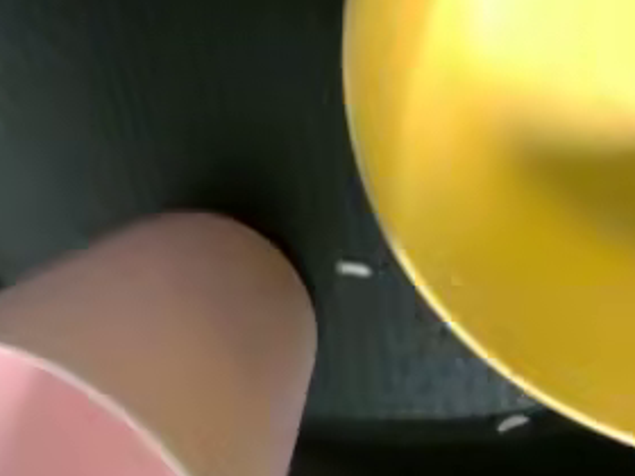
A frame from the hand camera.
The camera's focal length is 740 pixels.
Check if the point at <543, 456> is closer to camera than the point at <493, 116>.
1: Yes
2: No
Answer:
2
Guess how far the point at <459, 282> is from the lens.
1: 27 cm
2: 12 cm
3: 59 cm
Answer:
2
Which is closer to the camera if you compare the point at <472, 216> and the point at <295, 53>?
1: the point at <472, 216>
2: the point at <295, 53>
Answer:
1
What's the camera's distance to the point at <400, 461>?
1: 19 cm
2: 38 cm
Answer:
1
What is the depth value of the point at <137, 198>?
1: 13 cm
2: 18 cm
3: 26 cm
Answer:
2
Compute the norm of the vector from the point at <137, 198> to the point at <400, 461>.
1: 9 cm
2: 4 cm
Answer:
1
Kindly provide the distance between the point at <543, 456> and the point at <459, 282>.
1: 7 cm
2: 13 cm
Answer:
1
